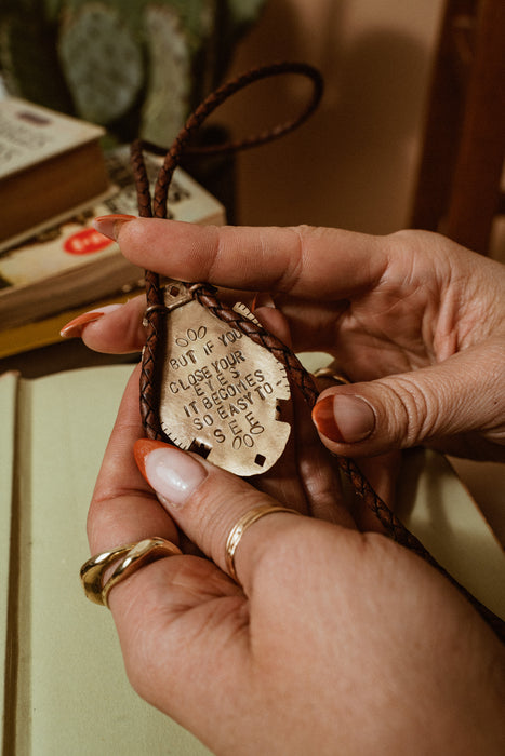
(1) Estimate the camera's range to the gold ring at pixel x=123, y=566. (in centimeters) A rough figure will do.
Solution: It's 20 centimeters away.
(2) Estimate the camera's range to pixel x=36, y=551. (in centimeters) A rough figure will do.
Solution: It's 26 centimeters away.
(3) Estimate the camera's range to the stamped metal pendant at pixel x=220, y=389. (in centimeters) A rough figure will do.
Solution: It's 24 centimeters away.
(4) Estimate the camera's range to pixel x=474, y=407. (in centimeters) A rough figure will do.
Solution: It's 24 centimeters away.
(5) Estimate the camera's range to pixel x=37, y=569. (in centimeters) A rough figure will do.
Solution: It's 25 centimeters away.
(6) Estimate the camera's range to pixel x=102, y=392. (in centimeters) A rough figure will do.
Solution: It's 31 centimeters away.
